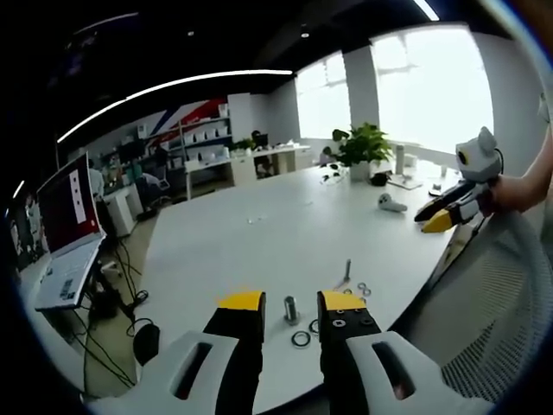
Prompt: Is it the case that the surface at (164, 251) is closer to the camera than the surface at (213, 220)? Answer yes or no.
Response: Yes.

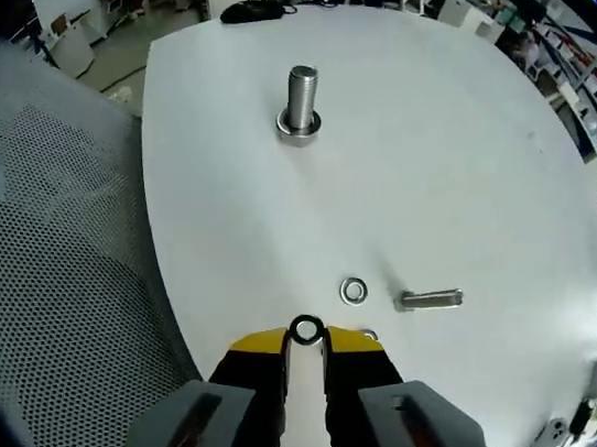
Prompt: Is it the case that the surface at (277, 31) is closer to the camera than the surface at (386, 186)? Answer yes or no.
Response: No.

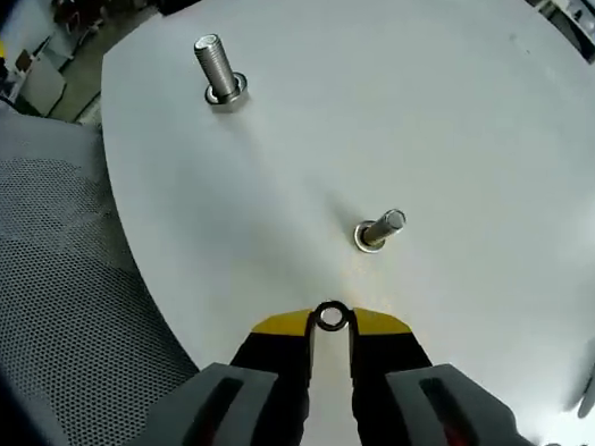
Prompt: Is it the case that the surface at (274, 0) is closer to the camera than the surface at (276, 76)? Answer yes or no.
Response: No.

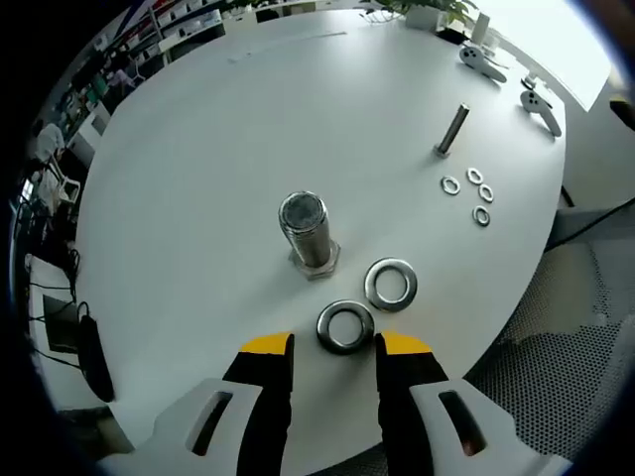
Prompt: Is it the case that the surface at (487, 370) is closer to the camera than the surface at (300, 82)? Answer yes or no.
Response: Yes.

